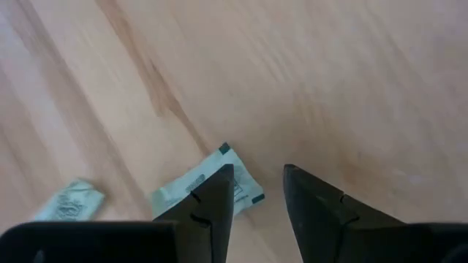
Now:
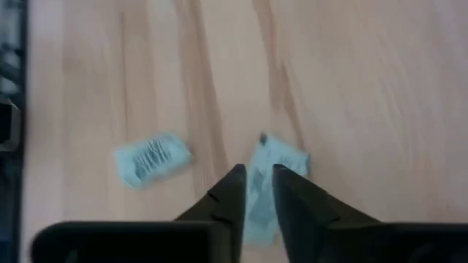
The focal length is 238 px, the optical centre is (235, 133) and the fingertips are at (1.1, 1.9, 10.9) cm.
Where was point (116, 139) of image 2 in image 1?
[28, 204]
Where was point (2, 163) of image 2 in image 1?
out of view
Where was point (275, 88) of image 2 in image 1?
[154, 93]
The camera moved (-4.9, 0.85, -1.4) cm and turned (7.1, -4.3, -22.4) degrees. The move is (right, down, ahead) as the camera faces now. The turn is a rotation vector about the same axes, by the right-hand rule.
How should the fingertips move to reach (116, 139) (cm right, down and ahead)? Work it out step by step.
Match in image 1: (28, 204)
Lens distortion: small
Corrected for the turn = (28, 204) rotated by (-7.1, 4.3, 22.4) degrees = (37, 152)
Disparity in x = 37 - 116 = -79 px
Pixels from centre = 37 - 235 = -198 px
Depth = (focal length × move right - pixels from centre × move ahead) / disparity = (238 × (-4.9) - (-198) × (-1.4)) / (-79) = (-1166.2 - 277.2) / (-79) = -1443.4 / (-79) = 18.3 cm
Right of the camera = (x - centre x) × depth / focal length = (116 - 235) × 18.3 / 238 = -9.2 cm
Down from the camera = (y - centre y) × depth / focal length = (139 - 133) × 18.3 / 238 = 0.5 cm
Offset = (right, down, depth) - fingertips = (-9.2, 0.5, 18.3) - (1.1, 1.9, 10.9) = (-10.3, -1.4, 7.4) cm
Between the fingers? no
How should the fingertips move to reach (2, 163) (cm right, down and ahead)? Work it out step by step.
Match in image 1: out of view, so can't triangulate
Estimated depth ≈ 20.2 cm
Right of the camera ≈ -20.0 cm
Down from the camera ≈ 2.6 cm
Offset = (right, down, depth) - fingertips = (-20.0, 2.6, 20.2) - (1.1, 1.9, 10.9) = (-21.1, 0.7, 9.3) cm
Between the fingers? no
